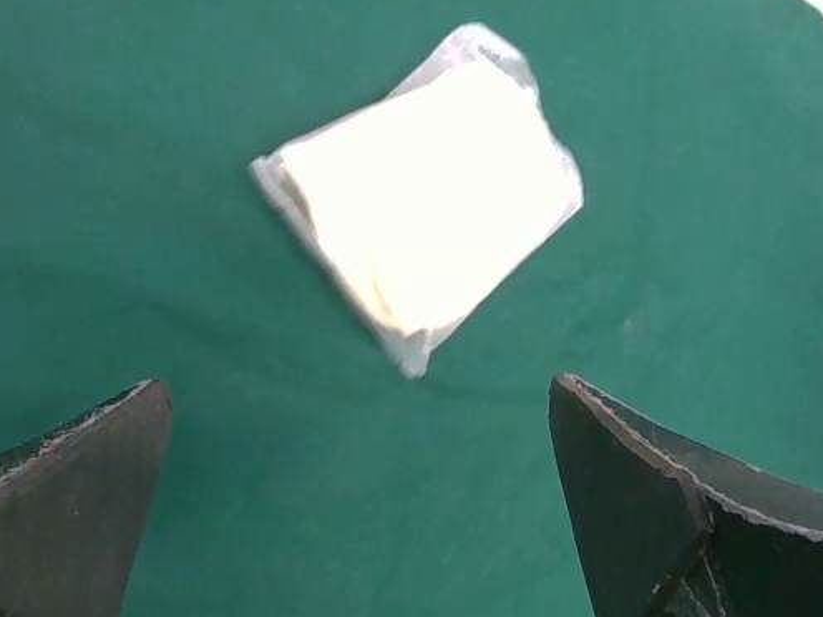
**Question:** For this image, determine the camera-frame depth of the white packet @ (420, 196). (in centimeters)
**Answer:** It's 24.2 centimeters away.

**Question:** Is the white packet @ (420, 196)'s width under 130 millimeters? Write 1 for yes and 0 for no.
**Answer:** 1

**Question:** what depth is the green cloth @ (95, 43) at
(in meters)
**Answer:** Around 0.208 meters.

